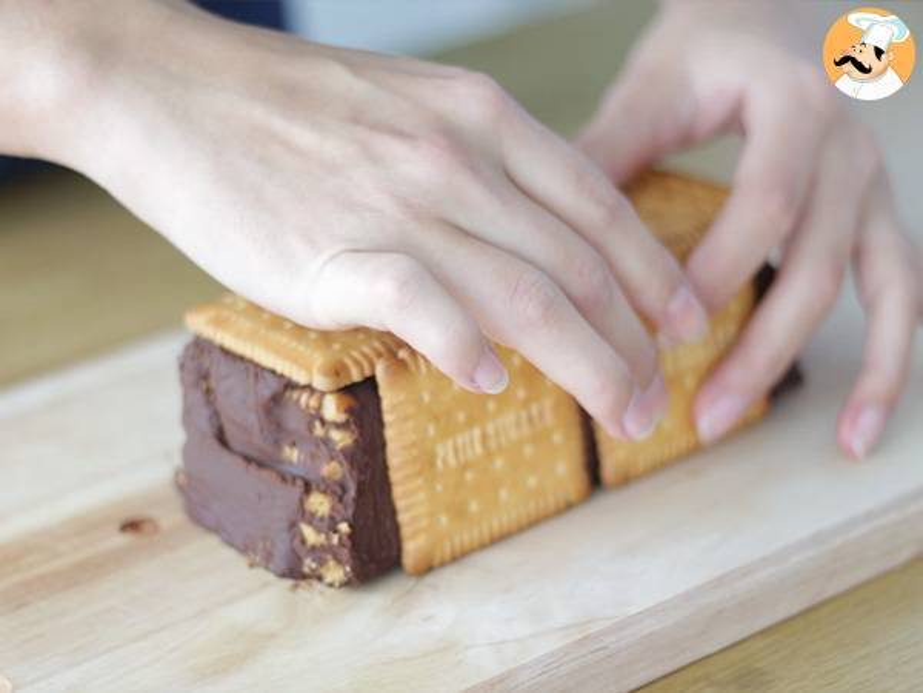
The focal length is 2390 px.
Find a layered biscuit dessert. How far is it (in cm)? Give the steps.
Position in the image: (408, 431)
Edges: (177, 482), (791, 376)
Size in pixels = √((791 - 177)² + (482 - 376)²) = 623 px
Actual size ≈ 17.5 cm
Depth = focal length · actual size / size in pixels = 2390 · 17.5 / 623 = 67.1 cm
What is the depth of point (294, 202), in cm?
65.1
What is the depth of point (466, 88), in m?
0.679
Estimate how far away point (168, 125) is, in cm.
65.9
